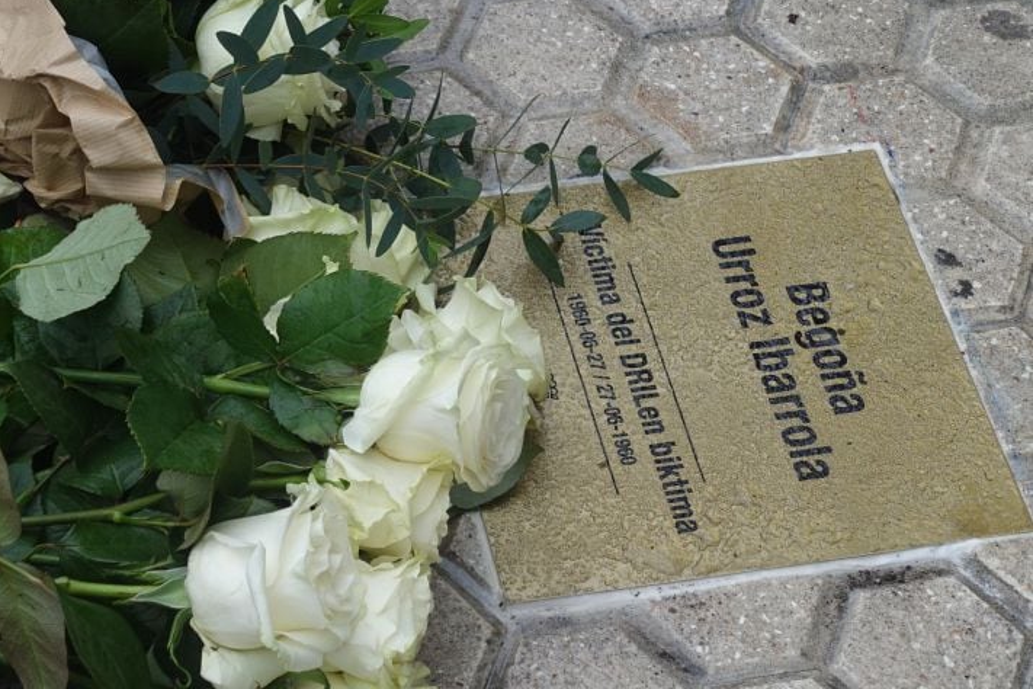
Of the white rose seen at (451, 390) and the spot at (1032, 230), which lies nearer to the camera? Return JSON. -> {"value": "white rose seen at (451, 390)"}
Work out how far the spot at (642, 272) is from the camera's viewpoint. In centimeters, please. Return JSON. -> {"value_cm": 106.3}
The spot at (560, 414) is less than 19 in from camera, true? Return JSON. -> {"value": false}
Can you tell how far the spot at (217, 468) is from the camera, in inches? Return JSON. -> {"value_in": 32.1}
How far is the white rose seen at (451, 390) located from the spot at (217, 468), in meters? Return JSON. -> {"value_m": 0.094}
